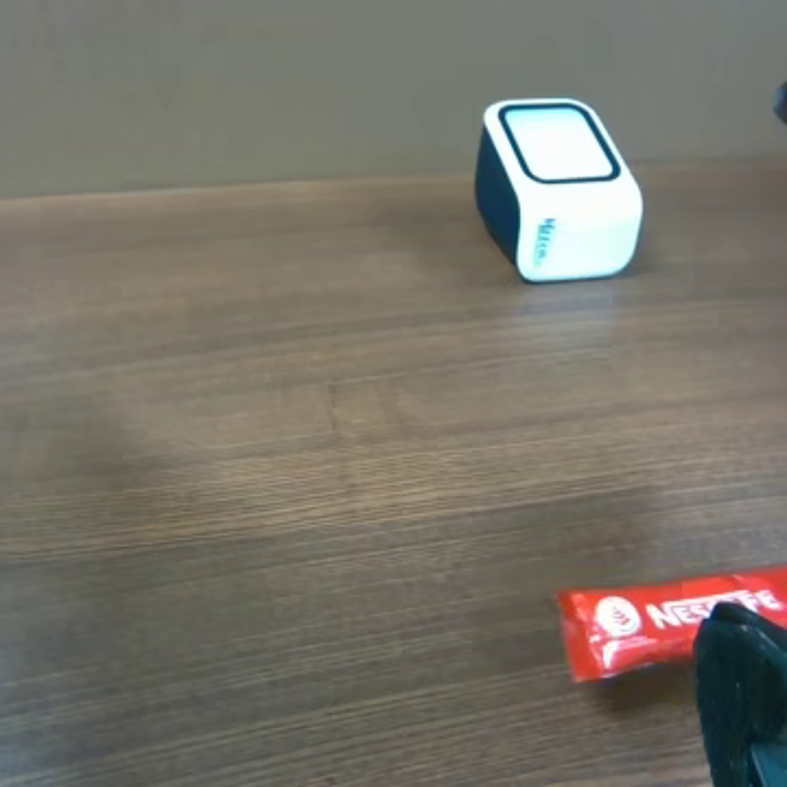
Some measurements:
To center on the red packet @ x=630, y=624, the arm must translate right.
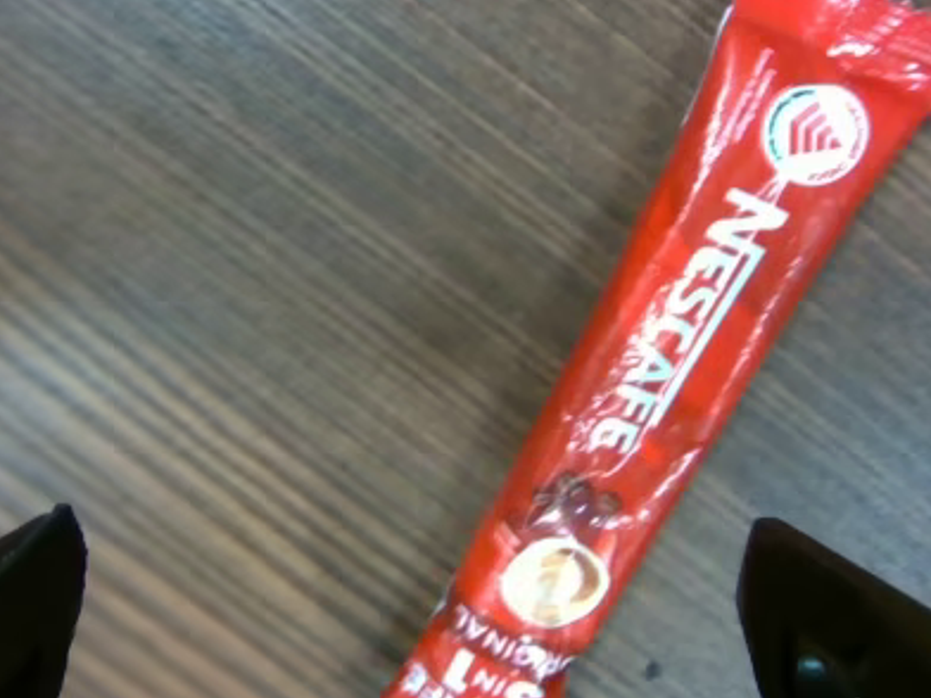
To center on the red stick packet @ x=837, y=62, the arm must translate right.
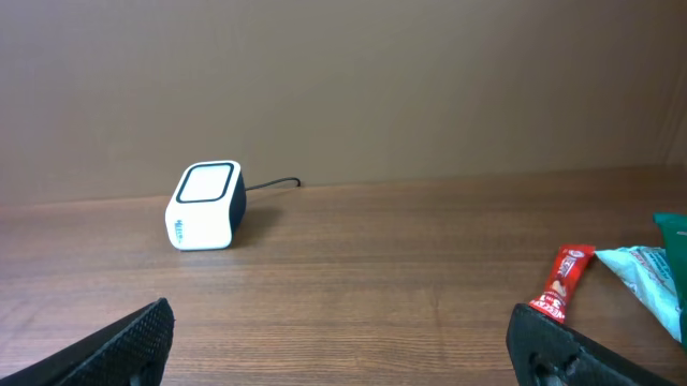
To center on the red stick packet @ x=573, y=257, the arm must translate right.
